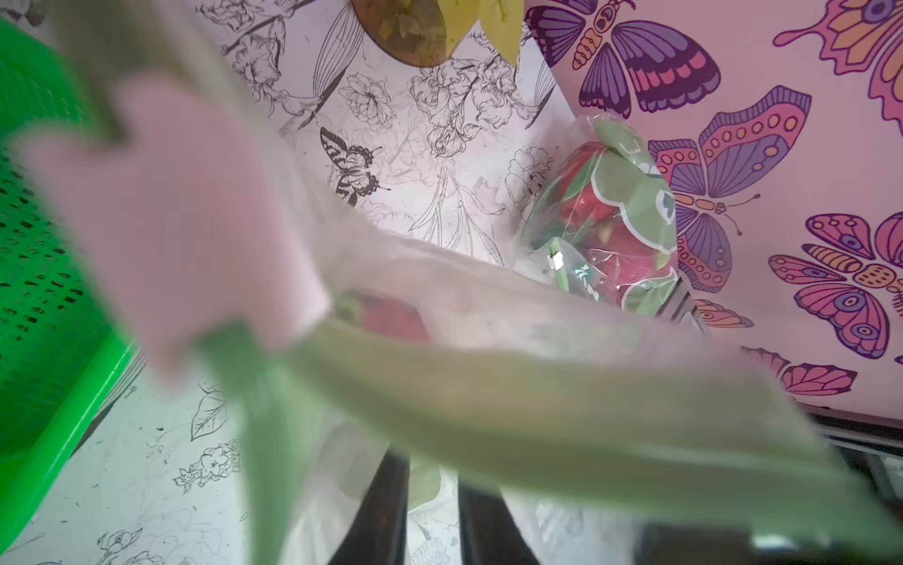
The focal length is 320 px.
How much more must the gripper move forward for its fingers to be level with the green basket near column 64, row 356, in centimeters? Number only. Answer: 11.9
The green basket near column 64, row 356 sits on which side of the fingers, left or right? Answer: left
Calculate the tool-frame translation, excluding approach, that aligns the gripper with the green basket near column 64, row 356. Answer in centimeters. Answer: 27.2 to the left and 6.5 down
